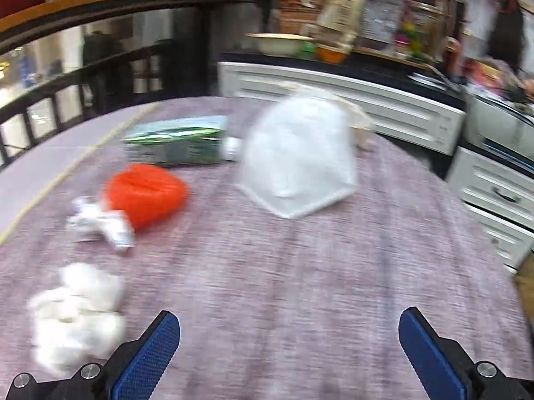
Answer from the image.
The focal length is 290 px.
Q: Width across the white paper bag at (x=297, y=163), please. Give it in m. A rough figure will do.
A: Just about 0.11 m.
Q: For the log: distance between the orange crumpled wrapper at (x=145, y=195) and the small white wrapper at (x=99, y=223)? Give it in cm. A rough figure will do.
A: That's roughly 5 cm.
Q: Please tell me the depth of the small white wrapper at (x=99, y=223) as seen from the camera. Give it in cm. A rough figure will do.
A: Its depth is about 20 cm.
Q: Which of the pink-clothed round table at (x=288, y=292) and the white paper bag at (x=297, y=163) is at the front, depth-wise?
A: Should be the pink-clothed round table.
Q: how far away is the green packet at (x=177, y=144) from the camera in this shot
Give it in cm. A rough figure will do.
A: That's 28 cm.
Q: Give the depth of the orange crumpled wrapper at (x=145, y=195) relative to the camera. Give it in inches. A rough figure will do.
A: 8 in.
